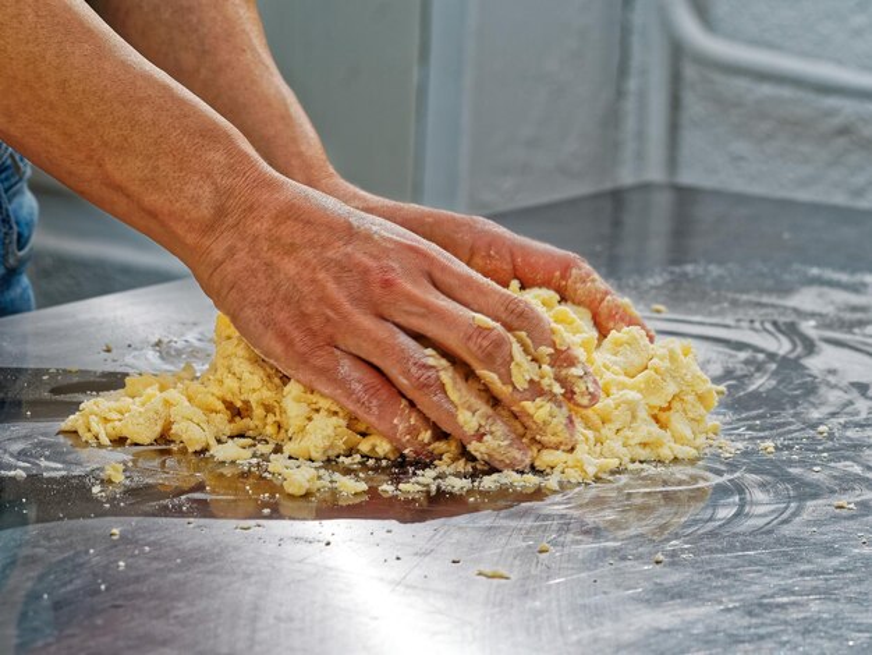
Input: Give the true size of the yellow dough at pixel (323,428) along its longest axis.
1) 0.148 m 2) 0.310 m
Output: 2
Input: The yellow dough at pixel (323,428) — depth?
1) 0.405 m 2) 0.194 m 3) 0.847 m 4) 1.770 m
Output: 3
